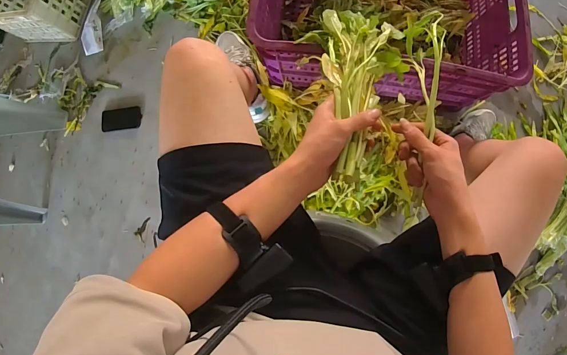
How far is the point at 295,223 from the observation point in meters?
0.510

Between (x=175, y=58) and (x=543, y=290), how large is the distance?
1.297 metres

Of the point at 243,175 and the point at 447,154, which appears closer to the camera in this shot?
the point at 447,154

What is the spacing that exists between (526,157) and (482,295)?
224 mm

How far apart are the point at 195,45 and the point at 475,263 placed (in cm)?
47.1

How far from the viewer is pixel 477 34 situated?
0.857 meters

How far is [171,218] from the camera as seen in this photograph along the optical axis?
0.461m

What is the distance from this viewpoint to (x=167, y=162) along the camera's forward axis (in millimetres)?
462

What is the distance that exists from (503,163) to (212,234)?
17.02 inches

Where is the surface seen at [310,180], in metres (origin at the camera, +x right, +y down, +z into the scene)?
(0.033, 0.004, 0.434)

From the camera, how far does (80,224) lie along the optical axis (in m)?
1.048

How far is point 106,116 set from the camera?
41.24 inches

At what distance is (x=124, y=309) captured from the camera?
0.992 feet

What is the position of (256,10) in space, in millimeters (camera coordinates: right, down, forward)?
(-58, -326, 637)

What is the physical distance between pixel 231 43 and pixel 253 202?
2.295 feet

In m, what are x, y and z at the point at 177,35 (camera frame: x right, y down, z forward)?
(-0.345, -0.444, 1.018)

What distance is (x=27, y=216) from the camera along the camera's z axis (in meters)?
1.053

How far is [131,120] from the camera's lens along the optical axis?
103.8 cm

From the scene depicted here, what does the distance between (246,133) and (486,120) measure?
2.573 ft
